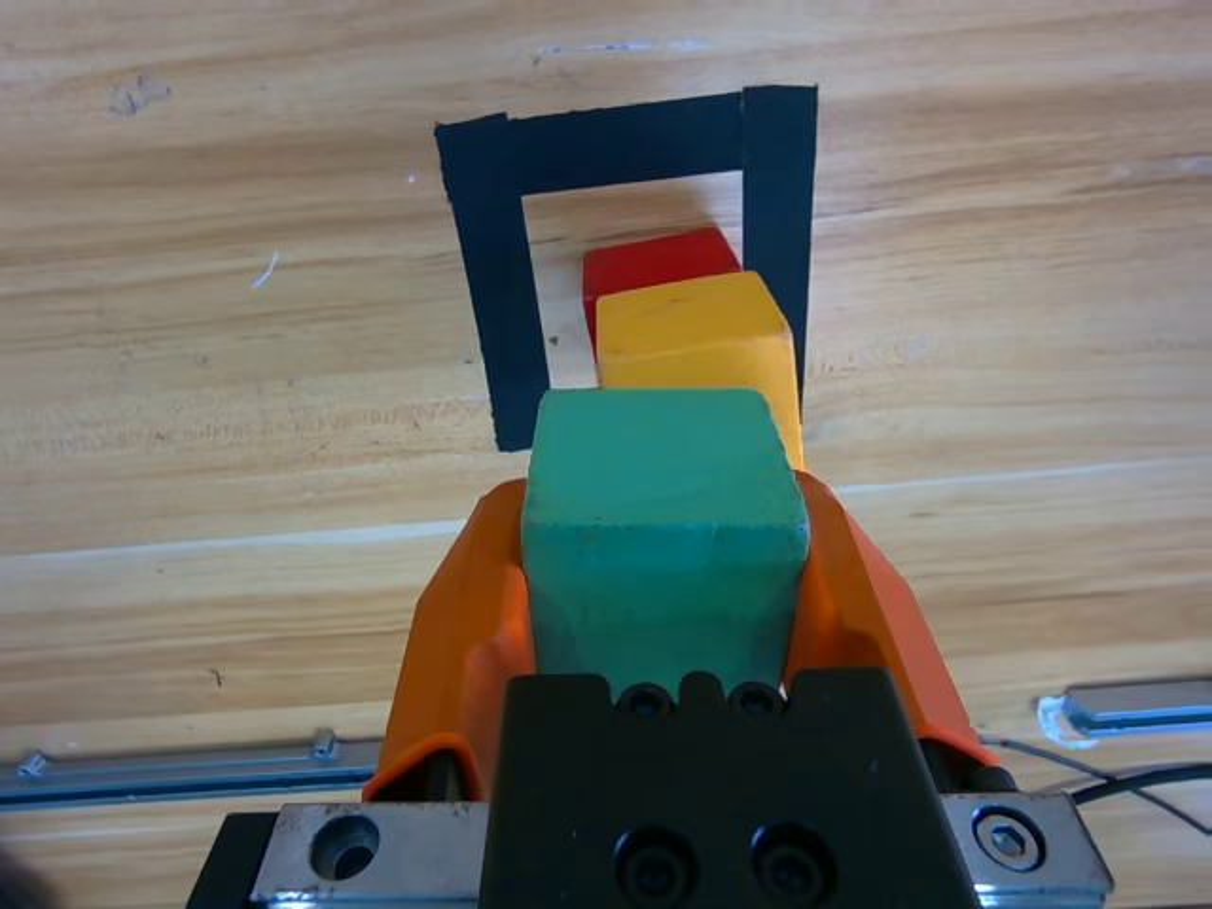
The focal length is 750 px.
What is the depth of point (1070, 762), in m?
0.345
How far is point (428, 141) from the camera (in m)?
0.202
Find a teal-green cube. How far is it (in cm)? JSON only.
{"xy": [663, 516], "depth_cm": 10.8}
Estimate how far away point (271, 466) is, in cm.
25.7
